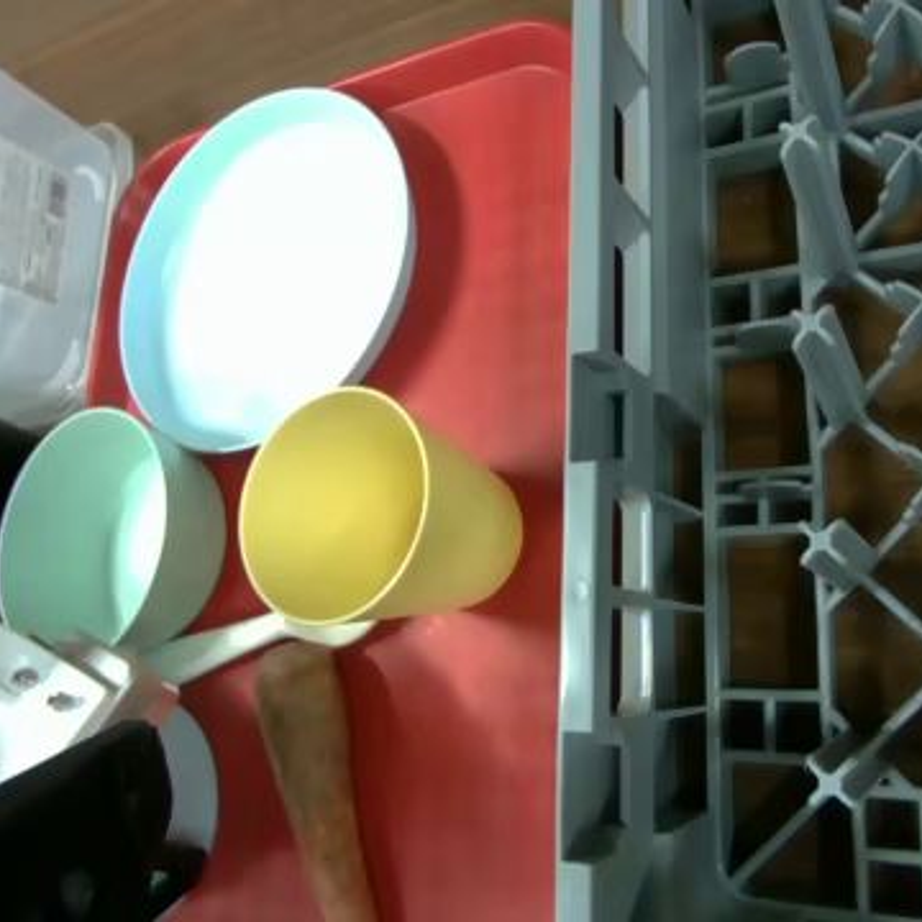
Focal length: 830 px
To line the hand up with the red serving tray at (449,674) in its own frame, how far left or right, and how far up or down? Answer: You'd move 0.046 metres to the left and 0.140 metres down.
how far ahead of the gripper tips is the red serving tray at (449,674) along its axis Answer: Close to 0.188 metres.
